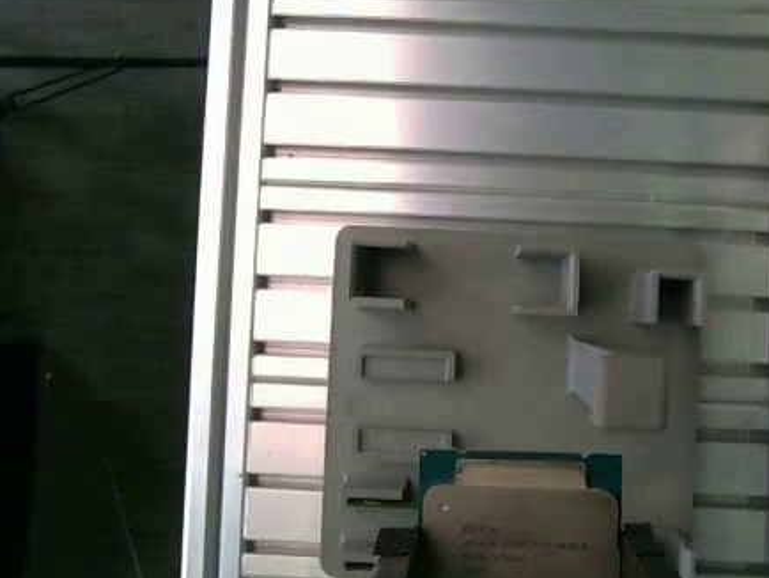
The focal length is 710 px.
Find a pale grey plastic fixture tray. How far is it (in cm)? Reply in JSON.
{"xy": [477, 339], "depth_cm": 41.8}
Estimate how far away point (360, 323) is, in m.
0.418
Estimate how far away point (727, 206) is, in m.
0.426
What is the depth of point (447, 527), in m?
0.152
